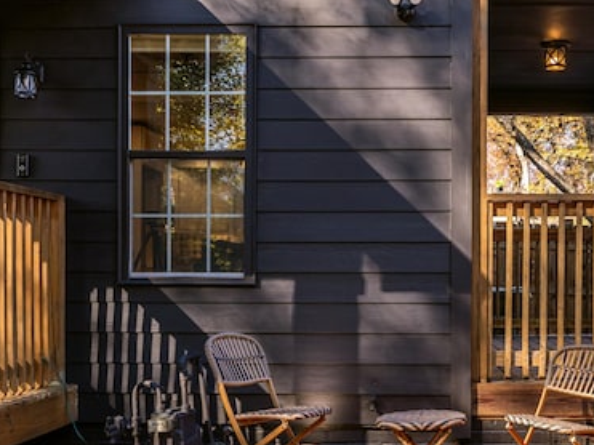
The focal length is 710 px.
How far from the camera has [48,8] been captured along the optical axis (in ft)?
14.7

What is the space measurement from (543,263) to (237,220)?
1.89 metres

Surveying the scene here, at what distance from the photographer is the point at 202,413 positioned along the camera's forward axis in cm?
420

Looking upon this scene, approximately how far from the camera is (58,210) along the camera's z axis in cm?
424

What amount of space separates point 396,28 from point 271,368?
212 centimetres

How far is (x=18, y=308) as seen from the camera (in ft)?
12.6

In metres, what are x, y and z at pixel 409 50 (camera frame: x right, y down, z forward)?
(0.66, -1.00, 4.14)

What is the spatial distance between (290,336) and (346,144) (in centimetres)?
117

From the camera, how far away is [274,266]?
165 inches

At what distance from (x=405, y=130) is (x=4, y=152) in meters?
2.38

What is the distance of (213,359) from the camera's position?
370 centimetres

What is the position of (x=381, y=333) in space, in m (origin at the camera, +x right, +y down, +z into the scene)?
(0.49, 0.65, 4.08)

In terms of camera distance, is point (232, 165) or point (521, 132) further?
point (521, 132)

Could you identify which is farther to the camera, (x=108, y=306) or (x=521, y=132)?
(x=521, y=132)

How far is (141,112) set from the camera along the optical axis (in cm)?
440

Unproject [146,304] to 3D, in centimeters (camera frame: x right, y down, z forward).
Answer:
(-88, 49, 428)

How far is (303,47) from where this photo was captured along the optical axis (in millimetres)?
4243

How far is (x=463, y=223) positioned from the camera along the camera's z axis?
13.1ft

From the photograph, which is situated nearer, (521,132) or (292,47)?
(292,47)

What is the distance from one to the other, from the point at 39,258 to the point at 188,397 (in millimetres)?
1113

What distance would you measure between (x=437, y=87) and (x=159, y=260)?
1.94 m
